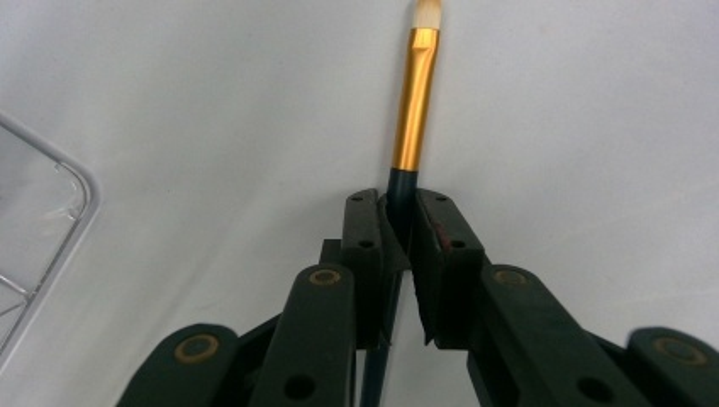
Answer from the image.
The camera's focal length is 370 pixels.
Give me the depth of point (270, 294).
A: 5.8 cm
B: 11.3 cm
C: 43.0 cm
D: 22.1 cm
B
Tell me how far into the scene point (270, 85) sits, measured from the camera.
A: 1.9 cm
B: 5.7 cm
C: 10.0 cm
D: 3.3 cm
C
Point (353, 236) or point (404, 100), farther from camera?
A: point (404, 100)
B: point (353, 236)
A
How far are the thin brush near (412, 128) and point (353, 236) from each other?
A: 17.5 cm
B: 4.0 cm
C: 6.5 cm
D: 10.7 cm
B
Distance of point (367, 141) from the lens?
A: 10.3 cm
B: 5.4 cm
C: 2.8 cm
A
